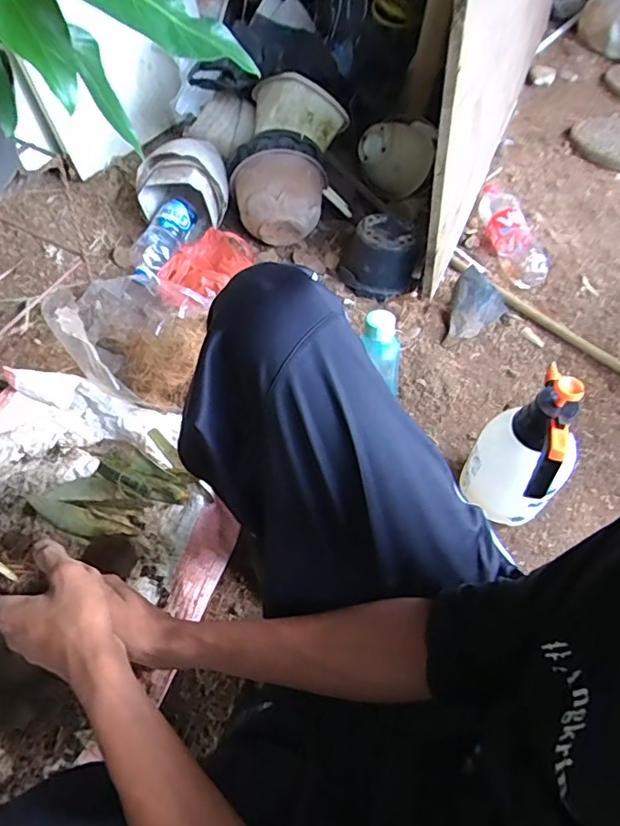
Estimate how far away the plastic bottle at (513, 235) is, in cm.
129.5
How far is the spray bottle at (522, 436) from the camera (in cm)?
75.6
